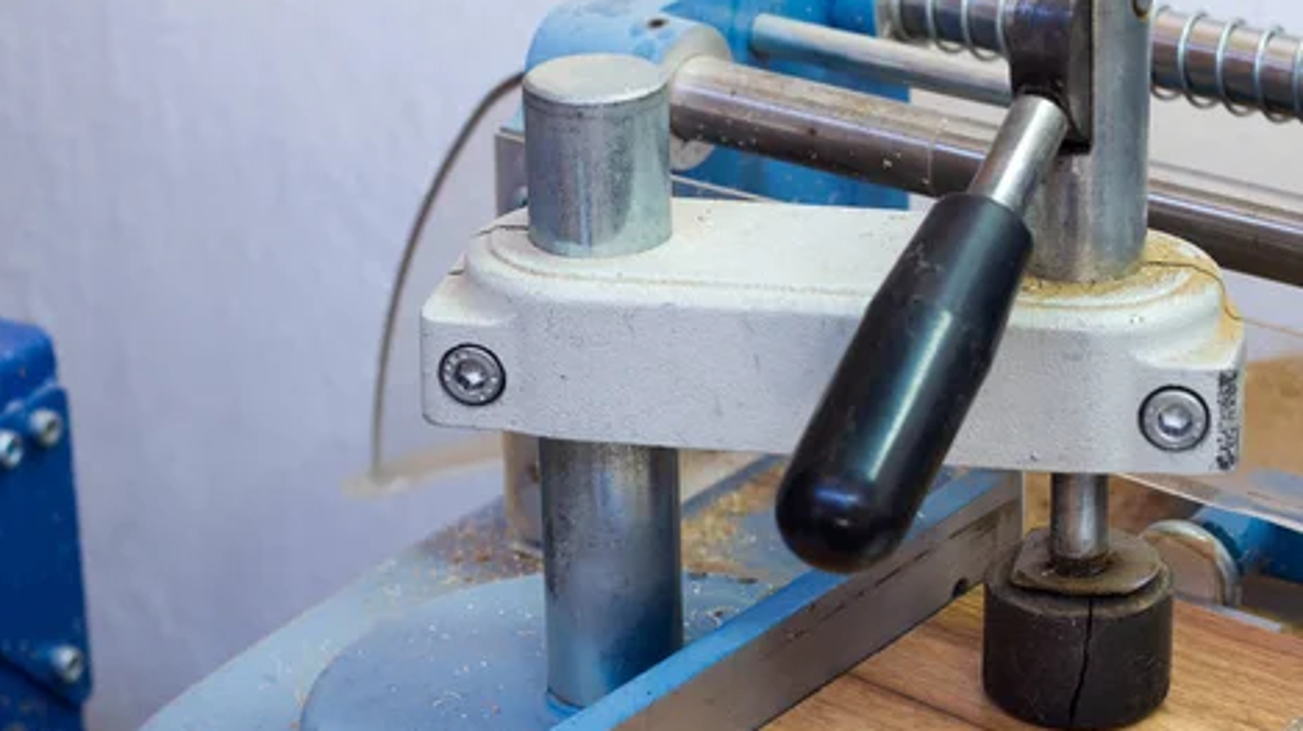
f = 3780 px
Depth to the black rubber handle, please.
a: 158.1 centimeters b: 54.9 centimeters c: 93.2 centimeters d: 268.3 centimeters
c
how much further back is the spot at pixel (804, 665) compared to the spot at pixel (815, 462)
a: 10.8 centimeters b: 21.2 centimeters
b
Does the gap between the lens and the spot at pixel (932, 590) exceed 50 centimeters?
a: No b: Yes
b
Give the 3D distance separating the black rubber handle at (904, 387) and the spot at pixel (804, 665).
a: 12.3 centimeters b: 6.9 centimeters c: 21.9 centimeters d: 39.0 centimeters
c
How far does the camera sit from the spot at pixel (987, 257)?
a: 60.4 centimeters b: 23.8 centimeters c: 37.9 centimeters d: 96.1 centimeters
d
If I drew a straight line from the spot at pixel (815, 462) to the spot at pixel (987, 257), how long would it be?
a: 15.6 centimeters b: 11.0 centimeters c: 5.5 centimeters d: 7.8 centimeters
d
